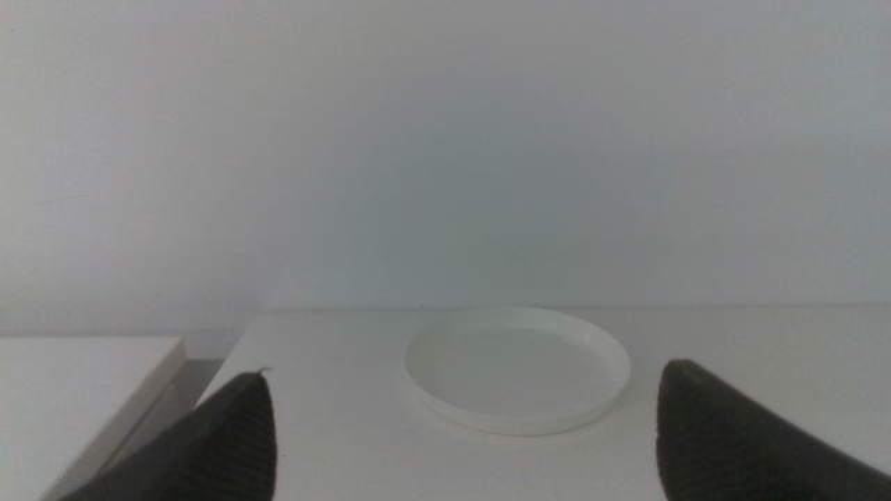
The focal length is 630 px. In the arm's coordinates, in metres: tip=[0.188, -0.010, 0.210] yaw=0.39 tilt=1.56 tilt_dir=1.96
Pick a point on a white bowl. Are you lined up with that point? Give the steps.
White bowl: at (518, 370)
Spot straight below the gripper: below the image
Error right in the image: about 0.062 m
Error up in the image: about 0.362 m
Image right, in the arm's axes = (cos(yaw), sin(yaw)) = (cos(0.39), sin(0.39)) = (0.925, 0.380)
Image up, in the arm's axes = (-sin(yaw), cos(yaw)) = (-0.380, 0.925)
Move = error right * image right + error up * image up = 0.062 * (0.925, 0.380) + 0.362 * (-0.380, 0.925) = (-0.080, 0.358) m
Goal = tip + move = (0.188, -0.010) + (-0.080, 0.358) = (0.108, 0.348) m
Distance to move = sqrt((-0.080)^2 + 0.358^2) = 0.367 m
Lined up (within 0.02 m)? 0.367 >= 0.02, so no
